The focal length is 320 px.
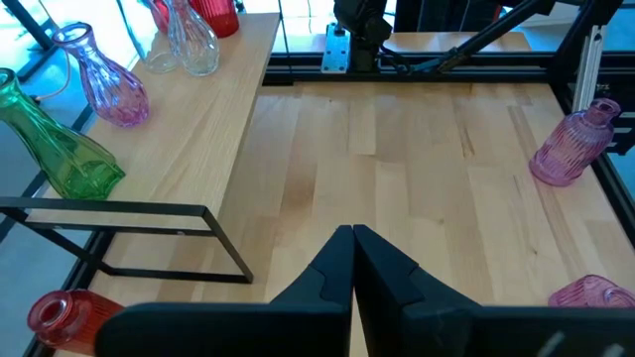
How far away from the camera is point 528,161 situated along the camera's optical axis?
1.645 ft

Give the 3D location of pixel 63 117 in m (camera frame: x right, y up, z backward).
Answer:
(-1.575, 0.395, -1.949)

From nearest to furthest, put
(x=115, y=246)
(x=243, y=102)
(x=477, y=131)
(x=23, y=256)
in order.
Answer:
(x=243, y=102)
(x=115, y=246)
(x=477, y=131)
(x=23, y=256)

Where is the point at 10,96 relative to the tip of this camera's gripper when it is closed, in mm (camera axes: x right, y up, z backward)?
(-247, 84, -134)

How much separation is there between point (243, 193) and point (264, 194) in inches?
1.31

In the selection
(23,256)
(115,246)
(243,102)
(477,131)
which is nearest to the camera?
(243,102)

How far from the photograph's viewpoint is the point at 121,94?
352 mm

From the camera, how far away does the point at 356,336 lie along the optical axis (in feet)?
1.200

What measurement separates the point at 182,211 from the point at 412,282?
9.68 inches

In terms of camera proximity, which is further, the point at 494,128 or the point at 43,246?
the point at 43,246

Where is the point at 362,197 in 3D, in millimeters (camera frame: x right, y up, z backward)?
(63, -24, -480)

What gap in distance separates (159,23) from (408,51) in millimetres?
477

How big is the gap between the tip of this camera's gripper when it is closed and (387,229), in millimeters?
350

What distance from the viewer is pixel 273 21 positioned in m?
0.512

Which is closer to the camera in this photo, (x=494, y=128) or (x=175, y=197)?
(x=175, y=197)

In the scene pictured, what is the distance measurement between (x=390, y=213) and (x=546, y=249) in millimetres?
204

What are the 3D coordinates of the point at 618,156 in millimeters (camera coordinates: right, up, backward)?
(469, 40, -500)

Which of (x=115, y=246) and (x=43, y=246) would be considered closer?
(x=115, y=246)

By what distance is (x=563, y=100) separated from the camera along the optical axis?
0.573m

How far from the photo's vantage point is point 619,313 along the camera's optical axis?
35mm

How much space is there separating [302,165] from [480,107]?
0.340 meters

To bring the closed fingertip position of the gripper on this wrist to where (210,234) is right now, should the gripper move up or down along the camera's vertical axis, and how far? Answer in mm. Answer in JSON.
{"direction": "down", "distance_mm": 31}

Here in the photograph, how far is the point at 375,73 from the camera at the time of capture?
62.5 centimetres

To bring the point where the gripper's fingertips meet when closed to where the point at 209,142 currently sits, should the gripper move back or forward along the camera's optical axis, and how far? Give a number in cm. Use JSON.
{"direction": "forward", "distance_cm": 25.2}

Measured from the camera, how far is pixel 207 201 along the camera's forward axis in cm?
31.3

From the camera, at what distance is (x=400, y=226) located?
448 millimetres

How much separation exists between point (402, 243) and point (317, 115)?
283 mm
